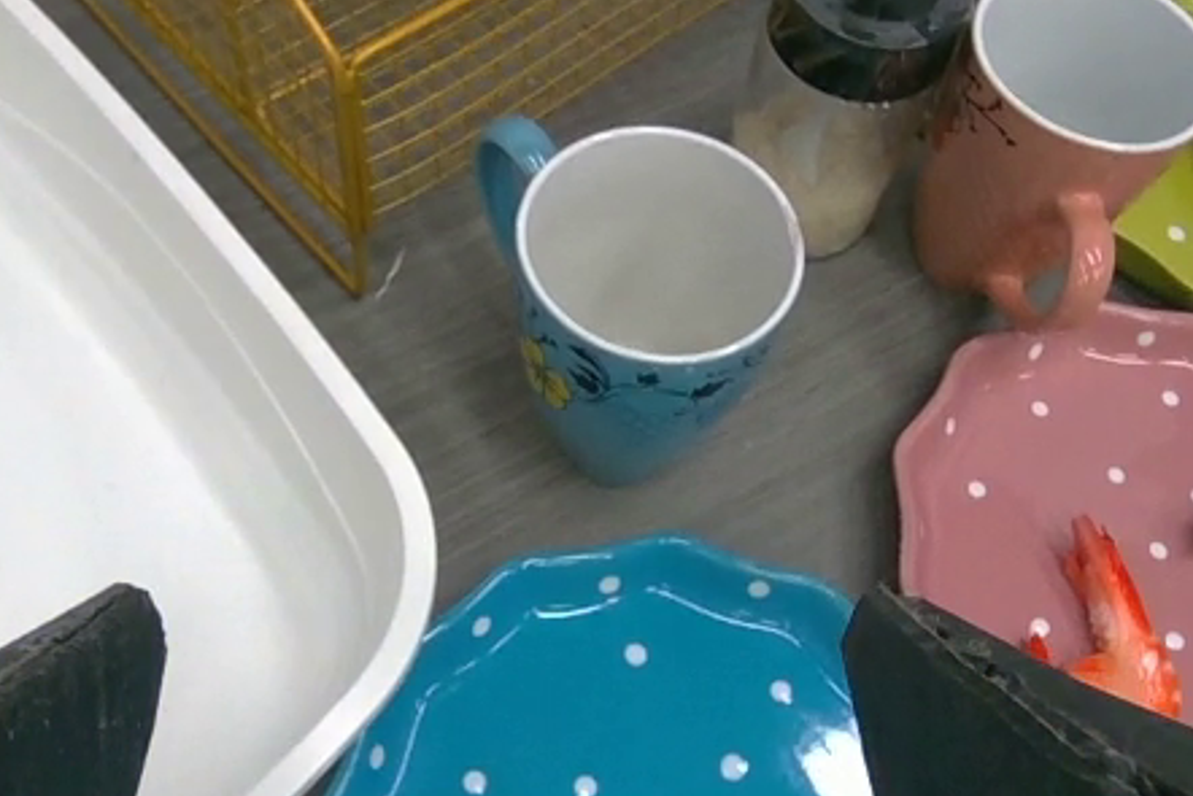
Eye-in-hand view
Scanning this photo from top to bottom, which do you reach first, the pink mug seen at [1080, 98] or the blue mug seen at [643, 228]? the pink mug
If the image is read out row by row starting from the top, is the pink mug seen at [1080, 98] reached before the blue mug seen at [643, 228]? yes
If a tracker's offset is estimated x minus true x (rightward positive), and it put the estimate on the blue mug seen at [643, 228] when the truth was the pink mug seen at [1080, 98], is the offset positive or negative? negative
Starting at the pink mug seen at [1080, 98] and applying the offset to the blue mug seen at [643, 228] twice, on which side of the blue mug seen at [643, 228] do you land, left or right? left
